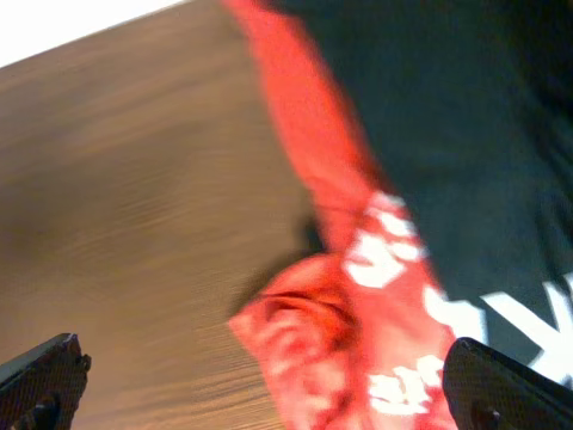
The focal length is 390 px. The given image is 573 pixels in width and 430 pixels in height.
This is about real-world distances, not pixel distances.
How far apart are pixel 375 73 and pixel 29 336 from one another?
16.24 inches

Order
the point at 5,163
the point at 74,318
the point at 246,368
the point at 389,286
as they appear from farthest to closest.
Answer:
the point at 5,163, the point at 74,318, the point at 246,368, the point at 389,286

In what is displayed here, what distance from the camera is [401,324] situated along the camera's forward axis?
0.284 meters

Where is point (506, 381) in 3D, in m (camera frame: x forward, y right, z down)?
(0.075, 0.041, 0.031)

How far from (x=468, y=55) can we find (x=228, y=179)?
0.242 m

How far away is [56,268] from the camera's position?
37.1cm

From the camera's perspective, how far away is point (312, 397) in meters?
0.303

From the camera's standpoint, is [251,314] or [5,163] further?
[5,163]

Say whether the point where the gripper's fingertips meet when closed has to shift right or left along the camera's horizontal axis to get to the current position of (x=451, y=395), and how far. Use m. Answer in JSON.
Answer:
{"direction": "right", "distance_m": 0.045}

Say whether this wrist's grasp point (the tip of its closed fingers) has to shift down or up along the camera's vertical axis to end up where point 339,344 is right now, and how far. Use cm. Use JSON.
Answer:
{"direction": "down", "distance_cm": 6.9}

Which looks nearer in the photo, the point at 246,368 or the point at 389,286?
the point at 389,286

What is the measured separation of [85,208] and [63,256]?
52 millimetres

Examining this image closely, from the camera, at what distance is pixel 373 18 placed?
14.60 inches

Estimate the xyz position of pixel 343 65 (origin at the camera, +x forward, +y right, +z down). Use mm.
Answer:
(368, 53, -142)

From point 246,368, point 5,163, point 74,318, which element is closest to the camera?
point 246,368

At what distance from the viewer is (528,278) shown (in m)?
0.290

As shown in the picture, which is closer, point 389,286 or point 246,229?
point 389,286

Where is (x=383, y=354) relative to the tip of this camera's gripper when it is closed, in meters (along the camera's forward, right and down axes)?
(0.182, 0.074, 0.063)

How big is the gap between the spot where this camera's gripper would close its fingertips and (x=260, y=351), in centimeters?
24.3

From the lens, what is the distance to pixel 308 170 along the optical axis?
35.8 cm

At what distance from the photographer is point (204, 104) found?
39.4 centimetres

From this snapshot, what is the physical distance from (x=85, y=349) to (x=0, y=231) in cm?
16.1

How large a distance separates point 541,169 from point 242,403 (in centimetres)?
30.3

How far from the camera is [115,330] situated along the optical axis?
13.79 inches

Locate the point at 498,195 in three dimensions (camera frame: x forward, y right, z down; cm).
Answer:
(30.3, 16.1, -1.5)

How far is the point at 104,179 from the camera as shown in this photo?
387mm

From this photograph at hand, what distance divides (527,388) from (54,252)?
411 millimetres
